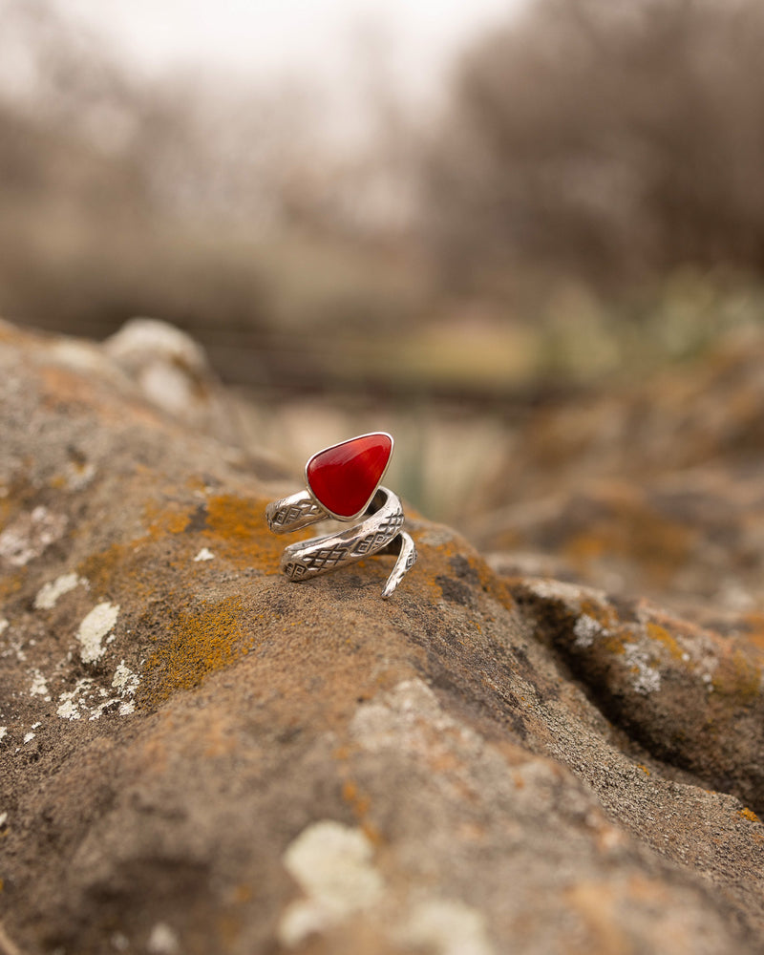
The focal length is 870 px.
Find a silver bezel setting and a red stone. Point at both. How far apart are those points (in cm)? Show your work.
Silver bezel setting: at (375, 486), depth ≈ 13.3 cm
Red stone: at (349, 473), depth ≈ 13.0 cm
Gap across the image ≈ 0.4 cm
Depth gap = 13.3 - 13.0 = 0.3 cm
Straight-line distance = √(gap across the image² + depth gap²) = √(0.4² + 0.3²) = 0.5 cm
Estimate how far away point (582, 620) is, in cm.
14.0
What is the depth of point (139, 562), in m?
0.133
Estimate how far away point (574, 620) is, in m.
0.141
